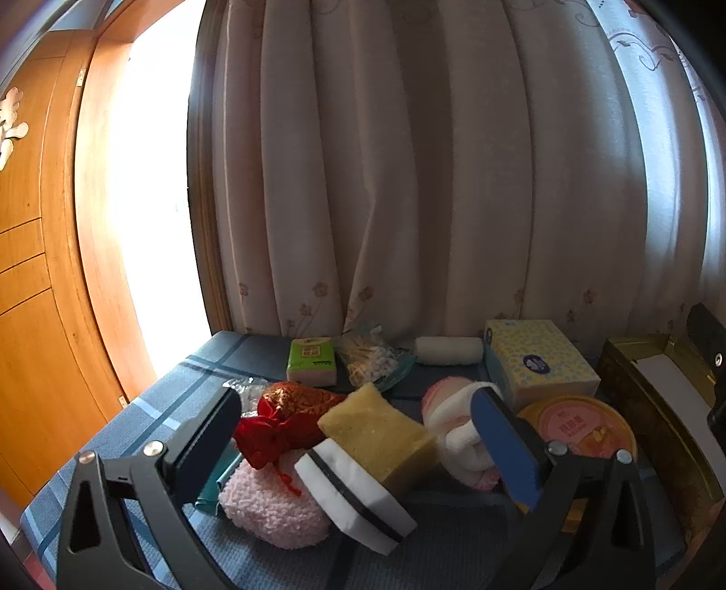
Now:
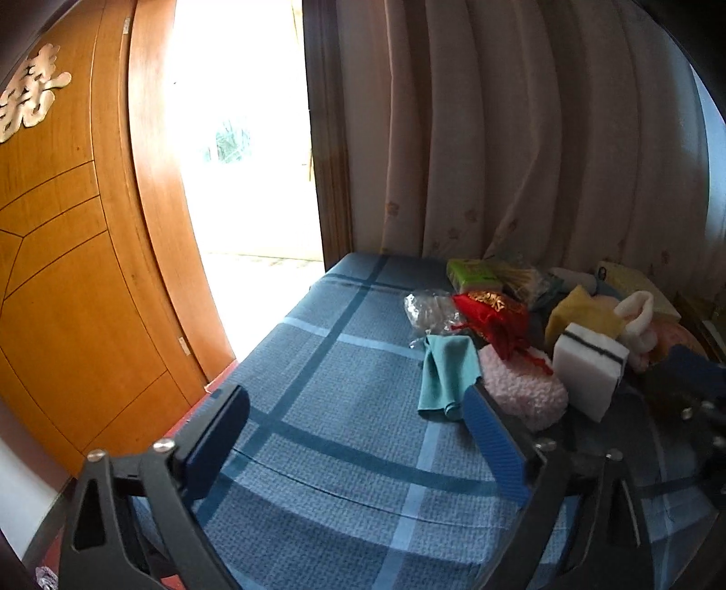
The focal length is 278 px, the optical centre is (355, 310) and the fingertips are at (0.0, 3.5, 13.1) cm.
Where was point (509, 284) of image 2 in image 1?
[348, 366]
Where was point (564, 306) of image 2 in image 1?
[334, 413]
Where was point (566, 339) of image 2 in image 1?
[308, 461]
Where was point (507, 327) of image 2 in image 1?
[278, 430]
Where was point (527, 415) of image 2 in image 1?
[261, 532]
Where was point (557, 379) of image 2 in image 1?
[309, 501]
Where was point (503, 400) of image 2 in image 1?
[232, 511]
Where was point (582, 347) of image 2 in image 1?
[320, 476]
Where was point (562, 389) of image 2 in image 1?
[311, 514]
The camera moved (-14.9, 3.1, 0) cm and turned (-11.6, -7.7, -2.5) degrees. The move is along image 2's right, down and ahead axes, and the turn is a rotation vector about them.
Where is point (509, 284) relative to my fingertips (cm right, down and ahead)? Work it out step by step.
In image 1: (348, 366)
Lens distortion: too large to triangulate
Depth by eye ≈ 28.6 cm
Right of the camera ≈ 17.8 cm
Down from the camera ≈ -3.0 cm
From the fingertips = (right, down, depth) - fingertips = (17.8, -3.0, 28.6) - (0.0, 3.5, 13.1) = (17.8, -6.5, 15.5) cm
Would the fingertips close on that exact spot? no
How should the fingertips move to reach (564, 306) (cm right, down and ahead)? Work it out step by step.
In image 1: (334, 413)
Lens distortion: too large to triangulate
Depth by eye ≈ 16.6 cm
Right of the camera ≈ 15.7 cm
Down from the camera ≈ -0.3 cm
From the fingertips = (right, down, depth) - fingertips = (15.7, -0.3, 16.6) - (0.0, 3.5, 13.1) = (15.7, -3.8, 3.5) cm
Would the fingertips close on that exact spot? no
